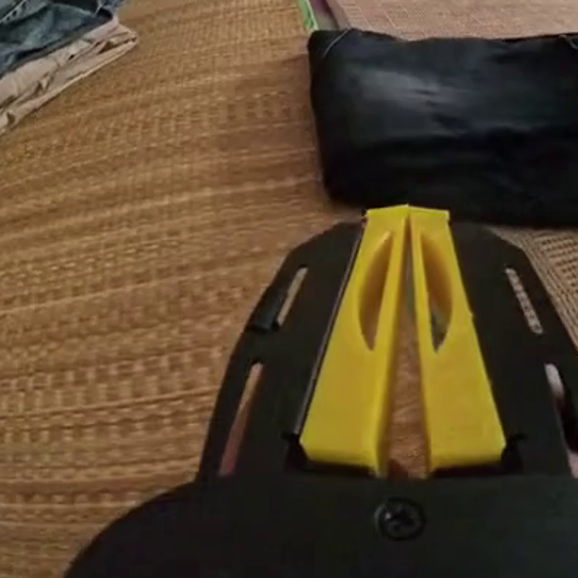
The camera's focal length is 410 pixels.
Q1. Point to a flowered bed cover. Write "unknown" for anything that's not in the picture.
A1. unknown

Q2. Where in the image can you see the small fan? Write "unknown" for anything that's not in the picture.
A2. unknown

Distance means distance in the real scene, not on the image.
Q3. How much is the distance from the spot at <519, 353> to the spot at <266, 66>? No need to be exact. Write numbers in words.
A3. Twenty inches.

Q4. How far is it from the spot at <173, 131> over to the woven mat at <74, 310>? No need to be exact. Write numbers in words. Write "unknown" for anything that's not in the picture.
A4. Nine inches.

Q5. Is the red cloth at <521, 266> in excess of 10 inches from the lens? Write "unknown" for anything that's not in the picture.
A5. unknown

